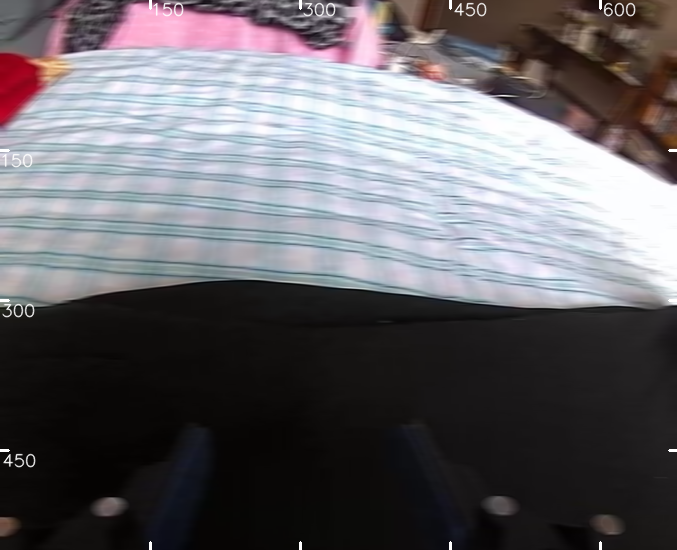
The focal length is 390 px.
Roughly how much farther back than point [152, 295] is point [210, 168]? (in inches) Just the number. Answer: 4.9
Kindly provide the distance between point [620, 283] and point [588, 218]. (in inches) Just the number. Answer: 4.5
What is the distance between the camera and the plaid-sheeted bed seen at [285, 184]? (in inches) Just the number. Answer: 11.5
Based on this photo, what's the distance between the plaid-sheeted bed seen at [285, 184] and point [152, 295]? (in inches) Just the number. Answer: 6.2
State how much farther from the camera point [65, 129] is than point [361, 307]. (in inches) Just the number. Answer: 3.9
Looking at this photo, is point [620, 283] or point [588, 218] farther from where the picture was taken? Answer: point [588, 218]
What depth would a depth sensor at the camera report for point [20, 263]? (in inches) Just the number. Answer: 6.9
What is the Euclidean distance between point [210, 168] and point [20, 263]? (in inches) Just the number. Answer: 6.3
